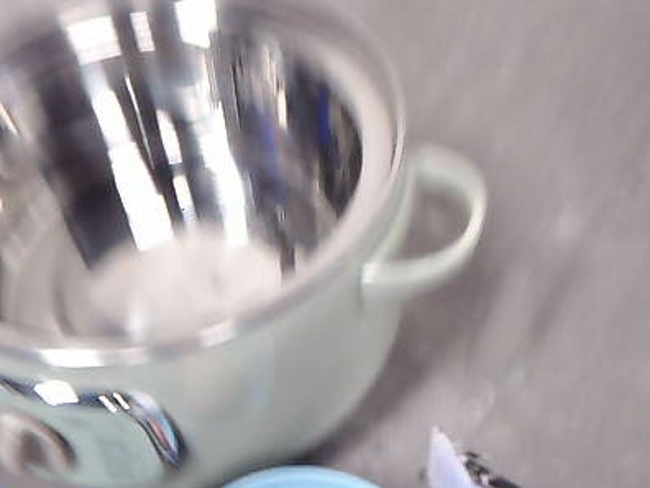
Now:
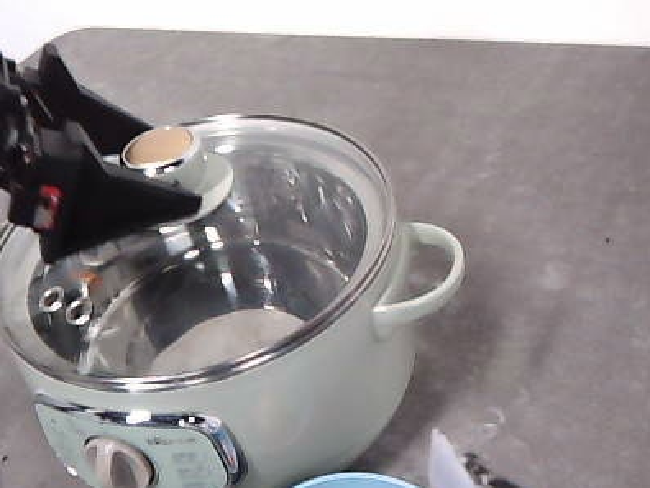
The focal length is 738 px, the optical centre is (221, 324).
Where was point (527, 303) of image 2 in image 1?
[535, 255]
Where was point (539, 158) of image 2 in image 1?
[566, 70]
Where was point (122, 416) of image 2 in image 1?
[36, 388]
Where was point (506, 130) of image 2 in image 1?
[531, 30]
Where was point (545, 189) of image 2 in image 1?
[570, 112]
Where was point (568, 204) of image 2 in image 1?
[595, 134]
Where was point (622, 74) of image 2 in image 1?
out of view
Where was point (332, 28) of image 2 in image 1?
out of view
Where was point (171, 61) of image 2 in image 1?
out of view
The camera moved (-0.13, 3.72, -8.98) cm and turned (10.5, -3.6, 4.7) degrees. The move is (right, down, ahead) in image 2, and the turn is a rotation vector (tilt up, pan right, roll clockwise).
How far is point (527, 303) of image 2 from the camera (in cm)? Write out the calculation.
Same point in image 1: (535, 255)
Lens distortion: small
Without the rotation = (535, 255) rotated by (-10.5, 3.6, -4.7) degrees = (589, 362)
Shift in x = 589 - 527 = 62 px
Pixels from centre = 589 - 221 = 368 px
Depth = (focal length * move right - pixels from centre * move ahead) / shift = (738 * (-0.13) - 368 * (-8.98)) / 62 = (-95.94 - (-3304.64)) / 62 = 3208.7 / 62 = 51.8 cm
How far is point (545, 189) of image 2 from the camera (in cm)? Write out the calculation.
Same point in image 1: (570, 112)
Lens distortion: small
Without the rotation = (570, 112) rotated by (-10.5, 3.6, -4.7) degrees = (600, 219)
Shift in x = 600 - 545 = 55 px
Pixels from centre = 600 - 221 = 379 px
Depth = (focal length * move right - pixels from centre * move ahead) / shift = (738 * (-0.13) - 379 * (-8.98)) / 55 = (-95.94 - (-3403.42)) / 55 = 3307.48 / 55 = 60.1 cm
